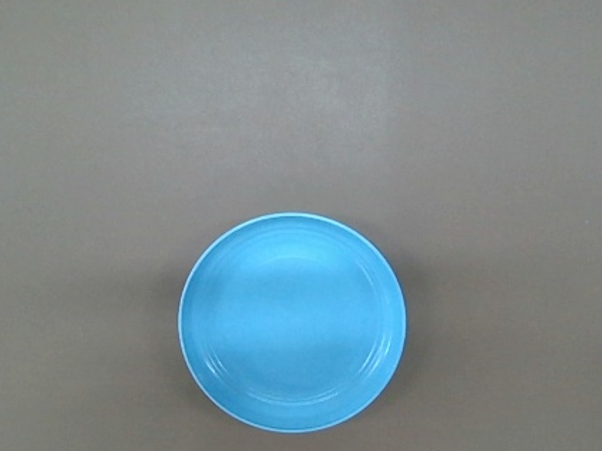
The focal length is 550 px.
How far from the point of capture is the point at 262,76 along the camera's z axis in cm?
47.9

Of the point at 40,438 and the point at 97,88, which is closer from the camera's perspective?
the point at 97,88

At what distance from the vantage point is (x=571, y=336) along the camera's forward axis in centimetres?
50.4

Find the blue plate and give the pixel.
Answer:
(293, 322)

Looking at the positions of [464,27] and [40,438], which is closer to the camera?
[464,27]

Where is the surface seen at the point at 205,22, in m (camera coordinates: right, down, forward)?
(-0.081, -0.171, 0.474)

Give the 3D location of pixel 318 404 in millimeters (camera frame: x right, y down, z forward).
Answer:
(16, 164, 496)

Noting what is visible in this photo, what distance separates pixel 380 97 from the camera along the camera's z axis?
18.97 inches

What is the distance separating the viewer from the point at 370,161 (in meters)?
0.49

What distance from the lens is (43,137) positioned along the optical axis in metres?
0.48

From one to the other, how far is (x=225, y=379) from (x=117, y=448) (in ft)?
0.43

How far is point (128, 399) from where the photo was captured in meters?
0.51

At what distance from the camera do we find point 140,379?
0.50 m

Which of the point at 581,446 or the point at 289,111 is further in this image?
the point at 581,446

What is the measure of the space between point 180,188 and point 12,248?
163 mm

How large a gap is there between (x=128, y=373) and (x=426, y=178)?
324mm

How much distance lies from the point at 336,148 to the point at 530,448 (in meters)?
0.34

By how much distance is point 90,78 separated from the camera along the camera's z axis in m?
0.48
